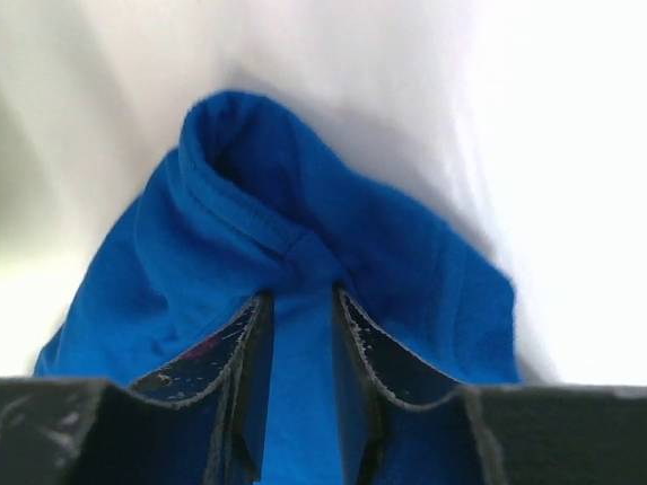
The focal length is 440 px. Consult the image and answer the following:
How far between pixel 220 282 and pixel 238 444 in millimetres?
61

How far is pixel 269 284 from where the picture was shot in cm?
12.9

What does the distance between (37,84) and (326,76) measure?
0.10m

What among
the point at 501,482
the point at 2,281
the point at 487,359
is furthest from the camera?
the point at 2,281

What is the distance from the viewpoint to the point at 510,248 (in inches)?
5.10

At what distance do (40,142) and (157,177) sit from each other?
2.23 inches

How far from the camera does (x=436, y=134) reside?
0.12 m

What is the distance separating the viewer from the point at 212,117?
0.402 ft

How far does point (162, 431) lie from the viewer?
44 mm

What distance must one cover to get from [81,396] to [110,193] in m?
0.14

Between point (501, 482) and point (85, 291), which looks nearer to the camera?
point (501, 482)

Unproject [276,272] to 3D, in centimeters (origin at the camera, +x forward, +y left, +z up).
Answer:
(12.6, 1.4, -0.8)

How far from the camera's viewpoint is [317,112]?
12.6cm

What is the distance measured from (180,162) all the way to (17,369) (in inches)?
6.94

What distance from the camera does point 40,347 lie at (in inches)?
8.20

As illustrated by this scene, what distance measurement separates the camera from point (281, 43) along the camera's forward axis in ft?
0.39

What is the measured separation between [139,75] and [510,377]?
0.15 meters

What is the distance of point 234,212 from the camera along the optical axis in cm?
12.1

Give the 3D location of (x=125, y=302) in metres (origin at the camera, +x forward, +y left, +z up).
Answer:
(0.150, 0.068, -0.021)

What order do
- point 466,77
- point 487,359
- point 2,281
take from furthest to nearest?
point 2,281
point 487,359
point 466,77

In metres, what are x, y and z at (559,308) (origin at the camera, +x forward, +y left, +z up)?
(0.134, -0.071, -0.020)

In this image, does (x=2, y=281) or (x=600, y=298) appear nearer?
(x=600, y=298)

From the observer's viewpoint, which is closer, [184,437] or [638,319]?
[184,437]
